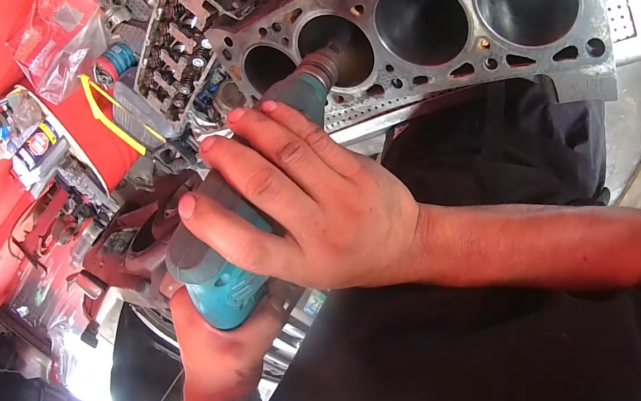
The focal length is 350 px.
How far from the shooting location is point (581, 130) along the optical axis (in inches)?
13.61

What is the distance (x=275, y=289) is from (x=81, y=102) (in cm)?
93.8

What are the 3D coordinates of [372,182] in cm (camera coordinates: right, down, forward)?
(2.9, -1.0, 19.1)

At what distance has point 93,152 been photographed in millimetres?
912

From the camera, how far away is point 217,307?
0.608ft

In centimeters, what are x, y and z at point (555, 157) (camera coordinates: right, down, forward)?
(28.4, -4.8, 34.4)

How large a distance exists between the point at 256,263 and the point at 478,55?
0.205 meters

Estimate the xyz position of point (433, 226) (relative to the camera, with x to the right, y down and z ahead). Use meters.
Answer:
(0.073, 0.017, 0.215)

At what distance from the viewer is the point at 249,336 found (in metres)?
0.203

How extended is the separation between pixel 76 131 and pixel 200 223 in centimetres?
100.5

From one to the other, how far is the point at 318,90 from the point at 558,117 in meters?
0.337

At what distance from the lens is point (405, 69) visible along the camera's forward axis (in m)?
0.256

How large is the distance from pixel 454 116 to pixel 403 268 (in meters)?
0.410

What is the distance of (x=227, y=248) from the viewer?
0.515 feet

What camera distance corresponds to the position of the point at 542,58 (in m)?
0.189

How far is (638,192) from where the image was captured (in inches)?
40.82

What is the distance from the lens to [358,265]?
0.632 feet
